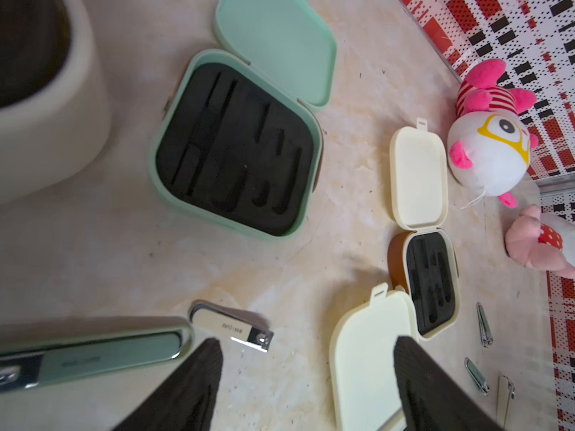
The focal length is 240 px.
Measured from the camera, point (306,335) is 19.0 cm away.
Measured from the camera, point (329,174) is 22.2 cm away.
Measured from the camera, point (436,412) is 6.4 cm away.
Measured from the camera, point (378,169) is 26.0 cm away.
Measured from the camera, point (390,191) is 26.5 cm away.
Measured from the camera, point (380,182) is 25.8 cm away.
